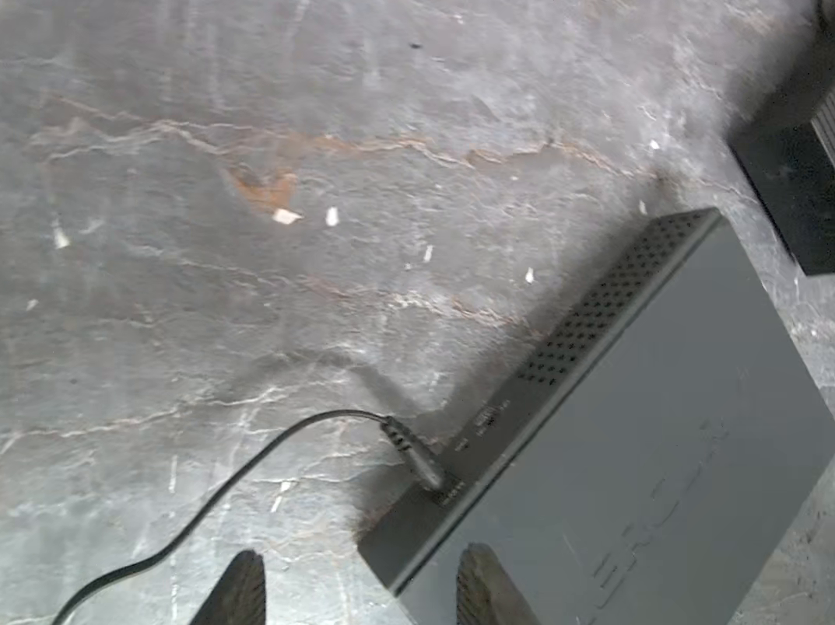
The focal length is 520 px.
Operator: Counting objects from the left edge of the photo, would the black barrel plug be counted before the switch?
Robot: yes
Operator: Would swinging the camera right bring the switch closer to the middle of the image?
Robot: yes
